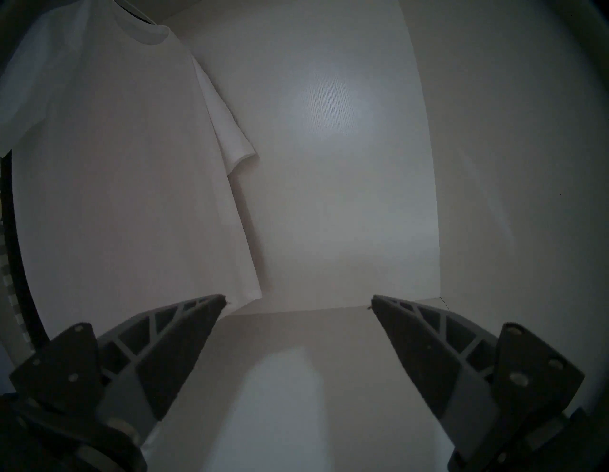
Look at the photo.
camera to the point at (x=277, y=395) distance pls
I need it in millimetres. 415 mm.
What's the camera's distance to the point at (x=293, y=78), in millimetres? 514 mm.
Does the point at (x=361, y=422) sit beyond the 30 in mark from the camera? No.
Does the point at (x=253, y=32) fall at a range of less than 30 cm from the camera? No.
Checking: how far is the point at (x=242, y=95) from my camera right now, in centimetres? 54.3 cm.
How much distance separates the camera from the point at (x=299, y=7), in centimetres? 46.1 cm.
